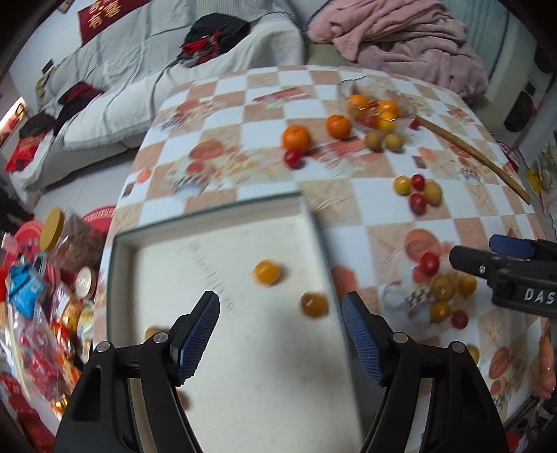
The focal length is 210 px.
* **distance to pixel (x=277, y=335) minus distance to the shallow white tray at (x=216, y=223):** -0.04 meters
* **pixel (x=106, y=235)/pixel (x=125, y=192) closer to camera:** pixel (x=125, y=192)
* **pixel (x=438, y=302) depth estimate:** 0.16 meters
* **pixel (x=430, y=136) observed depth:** 0.28 meters
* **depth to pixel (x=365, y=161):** 0.25 meters
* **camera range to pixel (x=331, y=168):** 0.25 meters
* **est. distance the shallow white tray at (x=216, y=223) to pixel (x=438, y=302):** 0.24 meters
